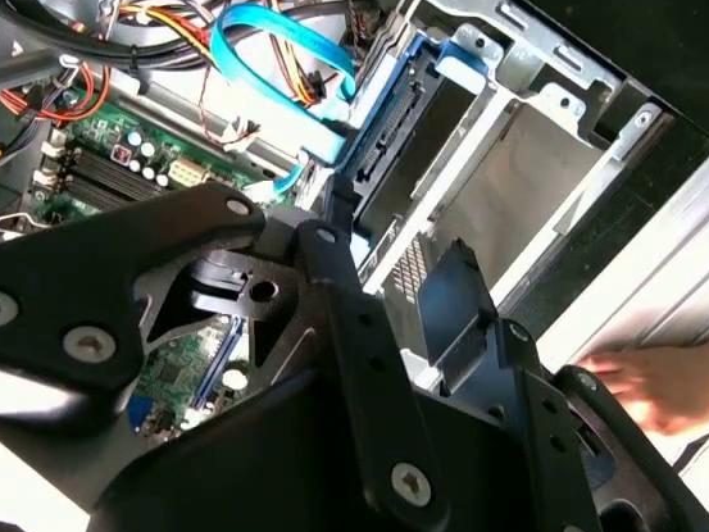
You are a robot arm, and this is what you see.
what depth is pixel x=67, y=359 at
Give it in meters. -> approximately 0.063 m
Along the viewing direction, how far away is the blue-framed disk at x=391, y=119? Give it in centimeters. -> approximately 18.0 cm
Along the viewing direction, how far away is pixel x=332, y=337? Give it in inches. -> approximately 3.3 in
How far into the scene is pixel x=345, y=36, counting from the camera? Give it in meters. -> approximately 0.281 m
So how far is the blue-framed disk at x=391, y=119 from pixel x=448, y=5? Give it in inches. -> approximately 1.7 in
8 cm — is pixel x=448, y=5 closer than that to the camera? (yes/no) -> no
